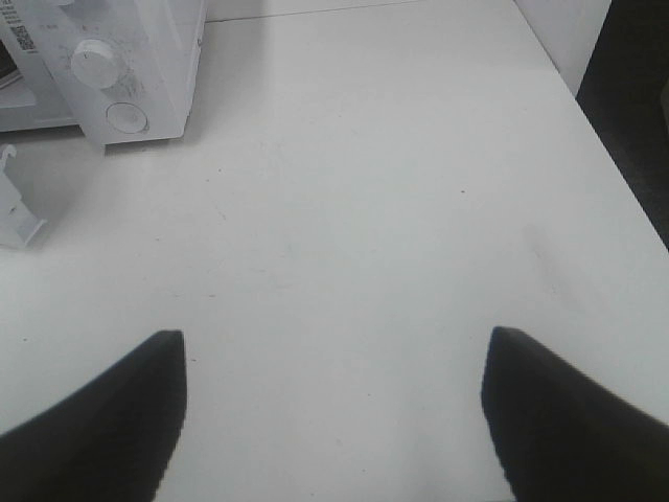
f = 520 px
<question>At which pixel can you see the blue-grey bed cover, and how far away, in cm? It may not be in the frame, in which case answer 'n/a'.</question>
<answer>n/a</answer>
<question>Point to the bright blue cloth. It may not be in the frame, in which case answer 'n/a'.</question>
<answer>n/a</answer>
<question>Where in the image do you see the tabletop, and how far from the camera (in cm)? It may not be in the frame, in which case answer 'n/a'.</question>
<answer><366, 208>, 46.3 cm</answer>
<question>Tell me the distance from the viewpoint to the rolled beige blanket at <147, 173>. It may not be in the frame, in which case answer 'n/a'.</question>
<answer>n/a</answer>
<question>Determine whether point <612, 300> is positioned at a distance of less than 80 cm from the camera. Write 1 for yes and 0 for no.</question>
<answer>1</answer>
